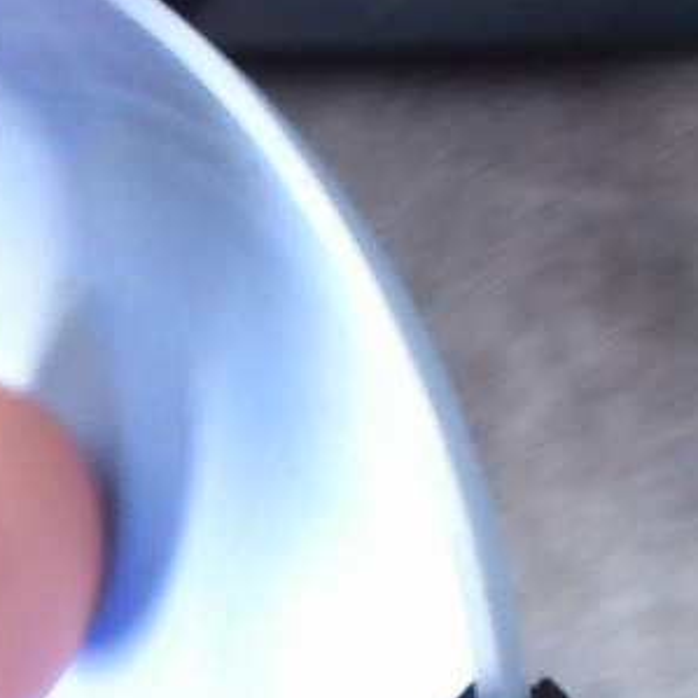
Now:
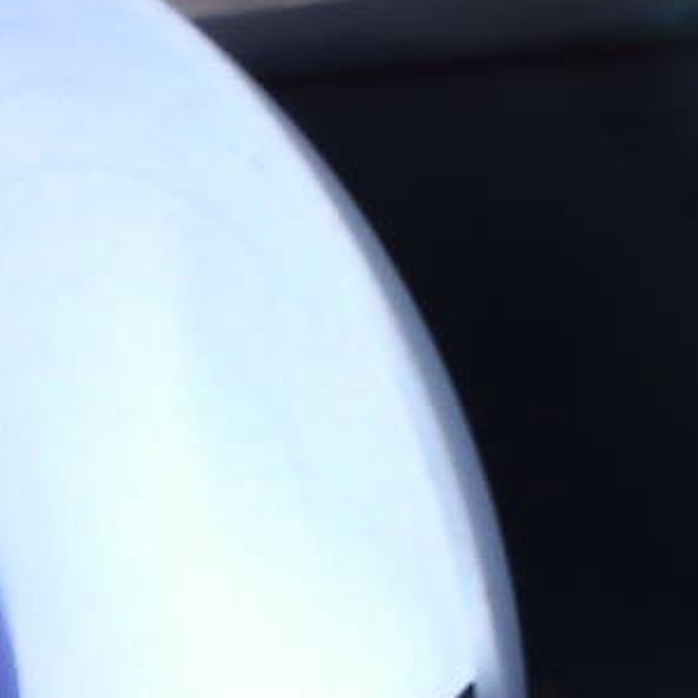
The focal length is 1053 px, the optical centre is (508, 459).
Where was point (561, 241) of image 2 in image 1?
out of view
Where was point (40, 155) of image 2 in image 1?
out of view
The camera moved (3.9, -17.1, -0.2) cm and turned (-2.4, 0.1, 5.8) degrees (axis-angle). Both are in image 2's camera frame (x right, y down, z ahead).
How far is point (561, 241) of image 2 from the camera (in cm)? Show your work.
In image 1: out of view, so can't triangulate
Depth by eye ≈ 13.5 cm
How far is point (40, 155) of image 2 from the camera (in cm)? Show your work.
In image 1: out of view, so can't triangulate
Depth by eye ≈ 15.7 cm
